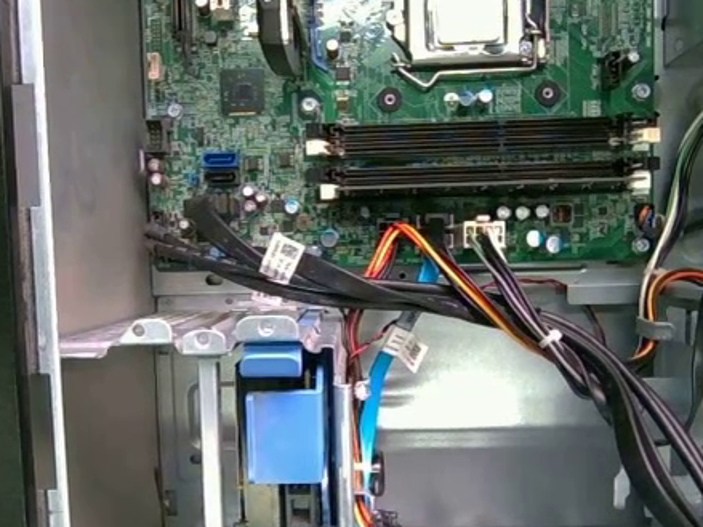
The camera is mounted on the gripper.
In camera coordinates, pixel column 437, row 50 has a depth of 31 centimetres.
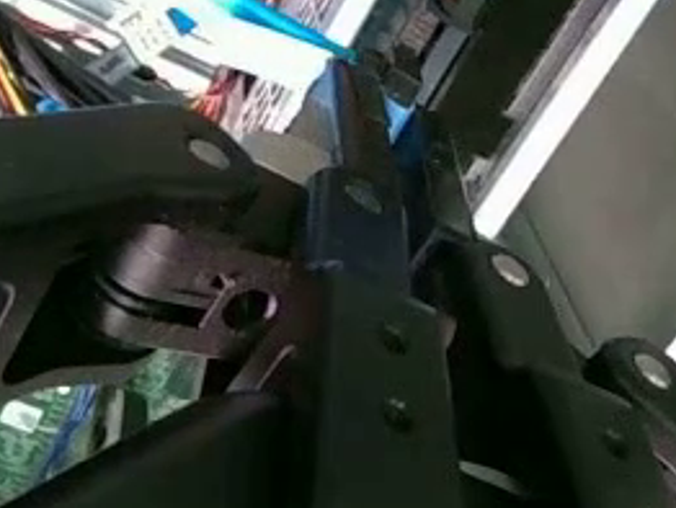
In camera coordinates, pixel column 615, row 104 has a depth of 29 centimetres.
